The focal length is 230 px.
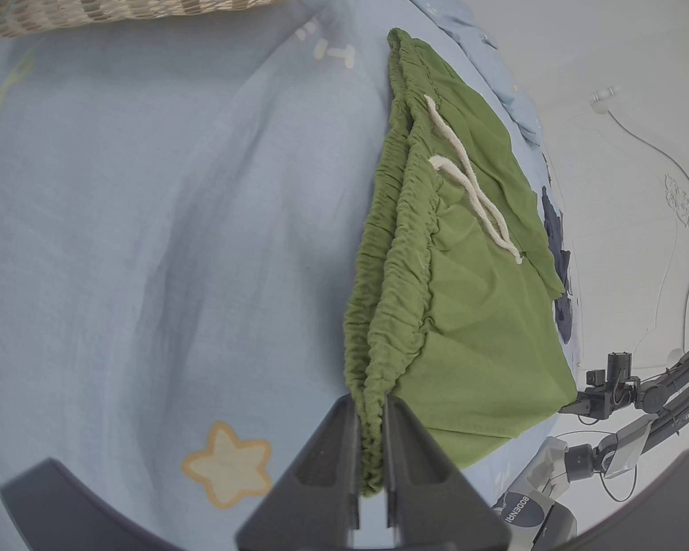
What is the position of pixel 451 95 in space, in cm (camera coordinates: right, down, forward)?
(9.0, -16.1, 15.9)

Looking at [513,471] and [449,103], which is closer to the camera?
[449,103]

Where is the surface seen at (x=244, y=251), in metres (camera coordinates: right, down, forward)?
(-0.039, -0.009, 0.089)

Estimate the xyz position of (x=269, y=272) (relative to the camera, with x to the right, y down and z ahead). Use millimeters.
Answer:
(-31, -1, 93)

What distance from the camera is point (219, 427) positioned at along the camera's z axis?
72mm

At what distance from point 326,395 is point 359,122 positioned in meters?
0.16

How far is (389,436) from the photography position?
0.06 metres

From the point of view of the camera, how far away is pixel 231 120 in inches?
3.52

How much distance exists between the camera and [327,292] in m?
0.11

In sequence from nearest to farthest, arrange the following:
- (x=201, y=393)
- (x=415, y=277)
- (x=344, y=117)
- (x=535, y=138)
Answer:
(x=201, y=393), (x=415, y=277), (x=344, y=117), (x=535, y=138)

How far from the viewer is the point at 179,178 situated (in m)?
0.08

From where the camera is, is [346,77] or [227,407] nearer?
[227,407]

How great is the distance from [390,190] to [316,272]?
5.6cm

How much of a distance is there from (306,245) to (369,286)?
0.03 m

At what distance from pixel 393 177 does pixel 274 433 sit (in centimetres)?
13.3

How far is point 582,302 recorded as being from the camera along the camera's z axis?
61.2 cm

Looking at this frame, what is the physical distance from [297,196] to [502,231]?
19.2cm

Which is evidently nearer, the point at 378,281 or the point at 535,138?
the point at 378,281

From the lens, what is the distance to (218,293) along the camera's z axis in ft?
0.27

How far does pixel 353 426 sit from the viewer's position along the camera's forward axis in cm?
6.7

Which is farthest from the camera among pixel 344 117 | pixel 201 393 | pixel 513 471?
pixel 513 471

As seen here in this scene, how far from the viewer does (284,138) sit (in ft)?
0.34
